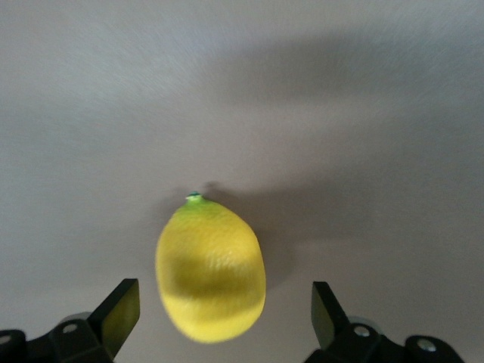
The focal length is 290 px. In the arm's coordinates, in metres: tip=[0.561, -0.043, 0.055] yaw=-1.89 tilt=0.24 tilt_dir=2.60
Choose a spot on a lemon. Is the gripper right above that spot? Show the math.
Lemon: pixel (211, 271)
Where the gripper would land: (225, 295)
Gap right in the picture ≈ -0.006 m
Gap up in the picture ≈ 0.023 m
Picture right, in the arm's axes = (cos(yaw), sin(yaw)) = (cos(-1.89), sin(-1.89)) = (-0.314, -0.949)
Picture up, in the arm's axes = (-sin(yaw), cos(yaw)) = (0.949, -0.314)
Move = gap right × picture right + gap up × picture up = -0.006 × (-0.314, -0.949) + 0.023 × (0.949, -0.314) = (0.024, -0.002) m
New position = tip + move = (0.561, -0.043) + (0.024, -0.002) = (0.585, -0.045) m
Length of the move = √(0.024² + (-0.002)²) = 0.024 m
Lined up (within 0.02 m)? 0.024 ≥ 0.02, so no
